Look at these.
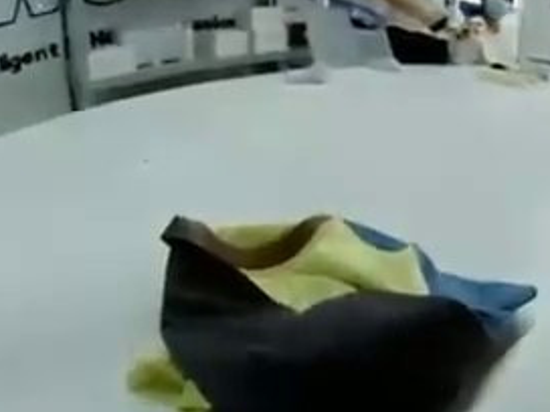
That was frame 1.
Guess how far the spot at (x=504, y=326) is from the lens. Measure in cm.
25.8 centimetres
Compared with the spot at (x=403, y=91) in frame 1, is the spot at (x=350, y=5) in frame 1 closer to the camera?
no
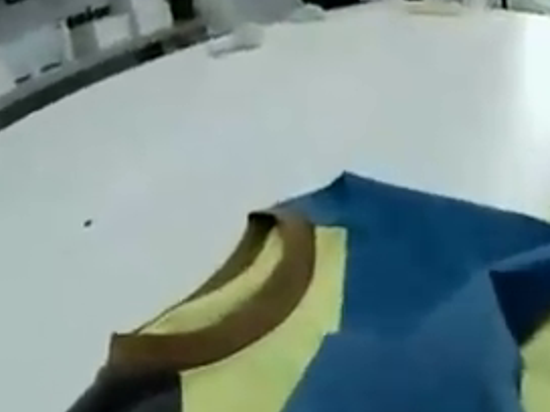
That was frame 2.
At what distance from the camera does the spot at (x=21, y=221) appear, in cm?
36.0 centimetres
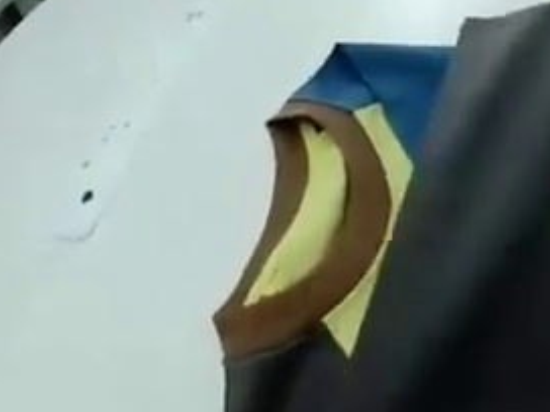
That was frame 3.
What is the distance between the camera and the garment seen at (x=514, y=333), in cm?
12.8 centimetres
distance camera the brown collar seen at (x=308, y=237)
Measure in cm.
18.9 centimetres
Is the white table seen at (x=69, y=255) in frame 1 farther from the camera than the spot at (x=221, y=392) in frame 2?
yes
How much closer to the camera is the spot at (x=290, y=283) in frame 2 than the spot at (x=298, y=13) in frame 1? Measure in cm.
277.8 centimetres
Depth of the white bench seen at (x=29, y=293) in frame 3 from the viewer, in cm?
24.1 centimetres
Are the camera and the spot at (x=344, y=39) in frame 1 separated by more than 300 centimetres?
no
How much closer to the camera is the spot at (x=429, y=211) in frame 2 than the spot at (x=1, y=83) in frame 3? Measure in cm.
27.6 centimetres
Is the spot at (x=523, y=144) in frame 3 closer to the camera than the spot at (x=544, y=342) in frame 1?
yes
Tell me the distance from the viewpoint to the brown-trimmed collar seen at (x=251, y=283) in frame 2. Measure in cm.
22.4 centimetres
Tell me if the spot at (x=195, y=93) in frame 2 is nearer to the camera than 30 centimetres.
no
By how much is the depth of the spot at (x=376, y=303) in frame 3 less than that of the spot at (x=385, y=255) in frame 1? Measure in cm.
10.5 centimetres
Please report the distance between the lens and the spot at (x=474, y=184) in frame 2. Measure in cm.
29.6 centimetres
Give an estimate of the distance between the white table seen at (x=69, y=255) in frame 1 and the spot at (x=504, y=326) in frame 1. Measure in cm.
37.3 centimetres
